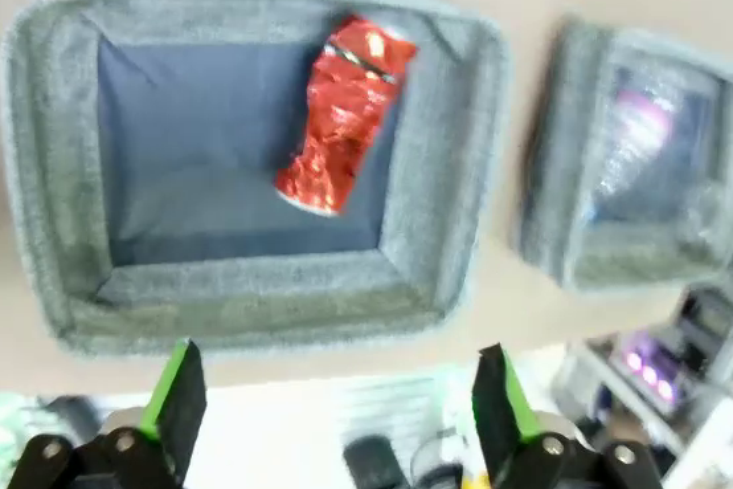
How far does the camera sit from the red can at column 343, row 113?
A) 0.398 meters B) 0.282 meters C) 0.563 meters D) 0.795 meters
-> B
